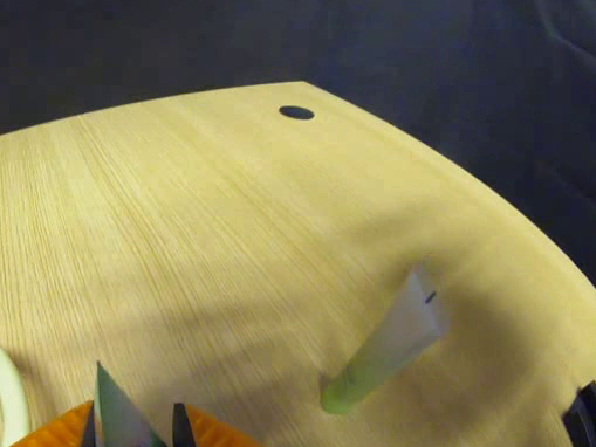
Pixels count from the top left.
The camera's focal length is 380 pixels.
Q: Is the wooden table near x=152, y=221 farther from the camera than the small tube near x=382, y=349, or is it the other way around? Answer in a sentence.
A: Looking at the wooden table near x=152, y=221 and the small tube near x=382, y=349, the one further back is the wooden table.
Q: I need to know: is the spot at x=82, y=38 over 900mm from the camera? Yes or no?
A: no
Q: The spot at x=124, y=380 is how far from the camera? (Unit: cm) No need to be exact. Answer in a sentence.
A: In camera coordinates, the spot at x=124, y=380 has a depth of 20cm.
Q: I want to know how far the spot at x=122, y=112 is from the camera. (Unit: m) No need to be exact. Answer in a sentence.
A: The camera is separated from the spot at x=122, y=112 by 0.51m.
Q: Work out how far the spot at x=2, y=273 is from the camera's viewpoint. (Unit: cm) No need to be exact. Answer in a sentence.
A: In this image, the depth of the spot at x=2, y=273 is roughly 24cm.
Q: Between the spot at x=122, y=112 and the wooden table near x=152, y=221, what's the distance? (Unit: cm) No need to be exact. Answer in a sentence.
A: The estimated distance from the wooden table near x=152, y=221 to the spot at x=122, y=112 is 30cm.
